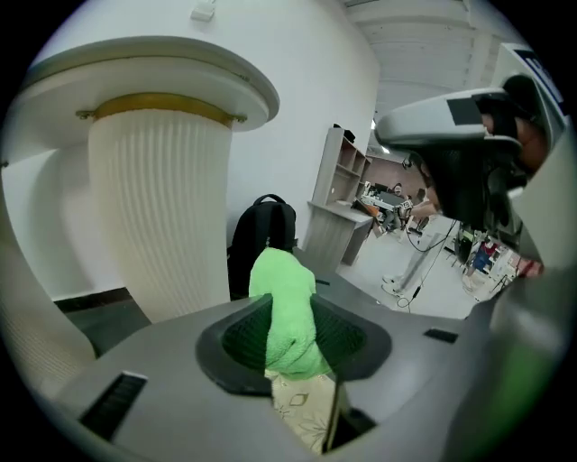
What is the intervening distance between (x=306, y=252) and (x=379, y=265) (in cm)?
123.0

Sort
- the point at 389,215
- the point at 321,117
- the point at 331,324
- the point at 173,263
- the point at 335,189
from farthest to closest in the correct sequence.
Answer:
the point at 389,215 → the point at 335,189 → the point at 321,117 → the point at 173,263 → the point at 331,324

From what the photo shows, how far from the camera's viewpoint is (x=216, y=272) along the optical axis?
28.3 centimetres

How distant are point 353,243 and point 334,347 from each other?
1587 mm

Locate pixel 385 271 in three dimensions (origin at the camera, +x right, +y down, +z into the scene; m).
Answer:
(1.310, 0.566, 1.574)

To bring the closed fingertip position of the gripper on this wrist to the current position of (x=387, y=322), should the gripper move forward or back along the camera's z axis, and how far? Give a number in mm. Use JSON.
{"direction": "back", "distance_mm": 54}

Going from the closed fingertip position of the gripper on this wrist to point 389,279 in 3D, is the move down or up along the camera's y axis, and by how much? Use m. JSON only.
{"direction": "down", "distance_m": 0.543}

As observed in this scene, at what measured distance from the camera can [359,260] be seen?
1725mm

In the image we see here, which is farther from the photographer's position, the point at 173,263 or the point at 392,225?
the point at 392,225

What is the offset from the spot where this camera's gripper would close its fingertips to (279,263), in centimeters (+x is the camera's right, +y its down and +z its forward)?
(-1.7, -2.1, 1.9)

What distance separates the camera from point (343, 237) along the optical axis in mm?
970

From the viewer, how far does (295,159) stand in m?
0.780

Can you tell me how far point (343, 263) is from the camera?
1.581 meters

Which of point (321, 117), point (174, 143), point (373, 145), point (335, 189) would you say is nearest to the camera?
point (174, 143)

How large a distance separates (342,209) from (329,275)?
52.4cm

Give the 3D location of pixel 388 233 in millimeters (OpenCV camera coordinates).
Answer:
(2637, 101, 3138)

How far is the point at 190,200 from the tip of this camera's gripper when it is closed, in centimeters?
19.1

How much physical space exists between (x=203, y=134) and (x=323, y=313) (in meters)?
0.239

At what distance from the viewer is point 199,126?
0.130 meters

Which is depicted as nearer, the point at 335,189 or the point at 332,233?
the point at 332,233

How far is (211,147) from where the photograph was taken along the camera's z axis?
16.5 cm

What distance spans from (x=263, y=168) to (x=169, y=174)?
0.594 metres

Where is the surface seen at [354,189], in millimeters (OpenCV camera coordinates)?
(715, -439, 1356)

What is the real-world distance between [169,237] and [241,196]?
1.692 feet

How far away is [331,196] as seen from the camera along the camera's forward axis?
1.281 metres

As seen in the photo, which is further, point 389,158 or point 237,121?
point 389,158

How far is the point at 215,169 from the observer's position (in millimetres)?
195
